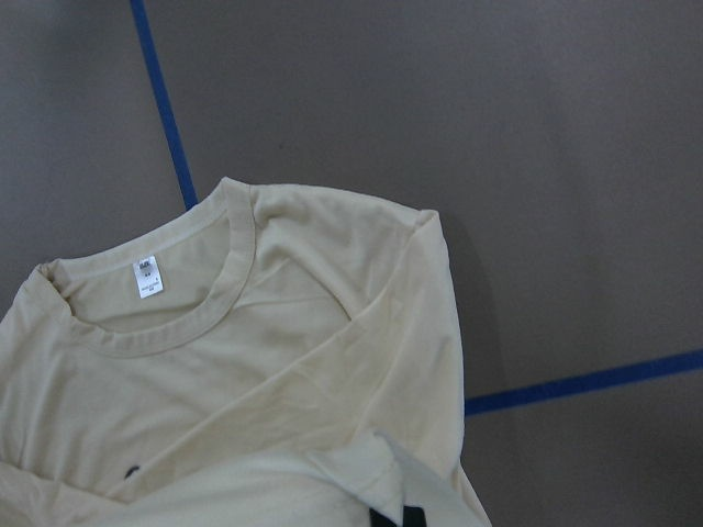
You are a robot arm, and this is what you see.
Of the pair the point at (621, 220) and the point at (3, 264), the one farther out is the point at (3, 264).
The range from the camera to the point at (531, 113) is 11.3 in.
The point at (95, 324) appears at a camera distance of 14.6 in.
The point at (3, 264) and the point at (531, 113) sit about 15.6 in from each other.
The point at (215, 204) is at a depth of 13.4 in.
